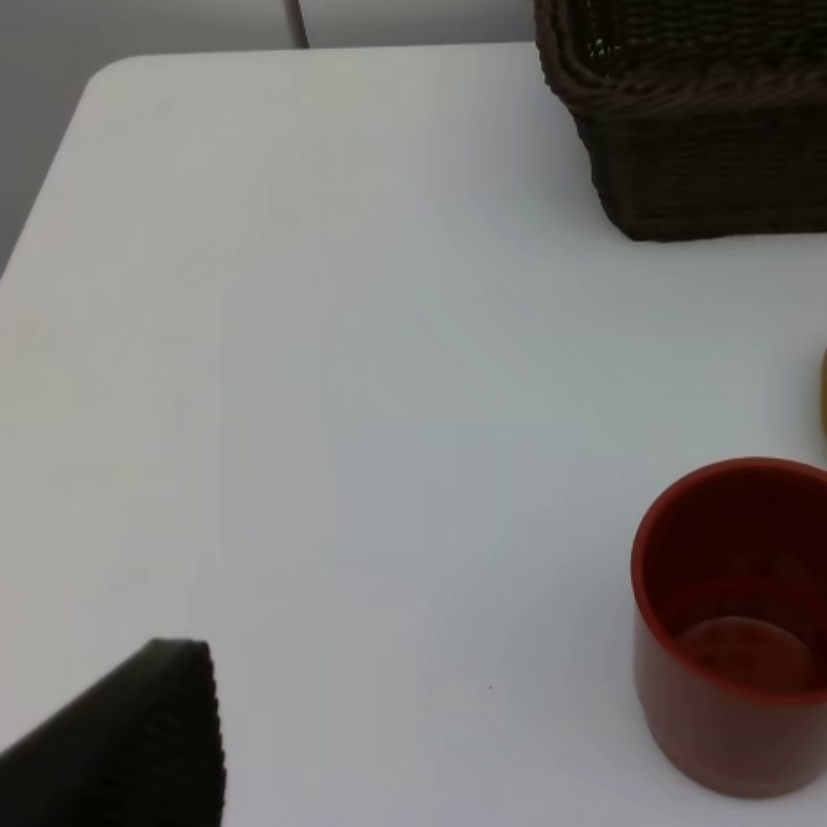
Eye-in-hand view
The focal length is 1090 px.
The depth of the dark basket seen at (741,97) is 45.3 centimeters.
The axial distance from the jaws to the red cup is 23.1 centimeters.
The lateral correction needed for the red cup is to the right.
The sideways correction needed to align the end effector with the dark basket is 8.1 centimeters right.
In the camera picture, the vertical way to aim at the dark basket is up.
